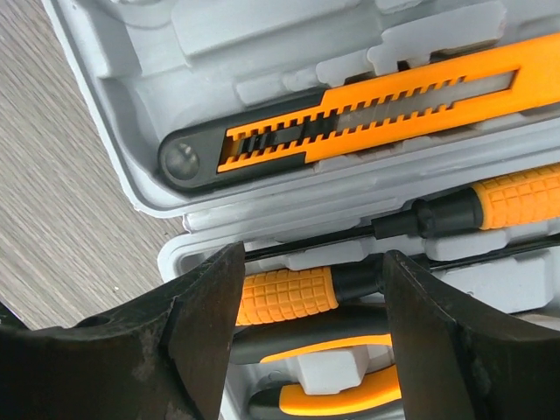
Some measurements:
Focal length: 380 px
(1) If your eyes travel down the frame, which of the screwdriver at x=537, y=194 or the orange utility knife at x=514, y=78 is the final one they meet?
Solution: the screwdriver
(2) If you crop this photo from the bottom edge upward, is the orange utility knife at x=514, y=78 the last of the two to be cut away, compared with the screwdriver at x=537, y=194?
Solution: yes
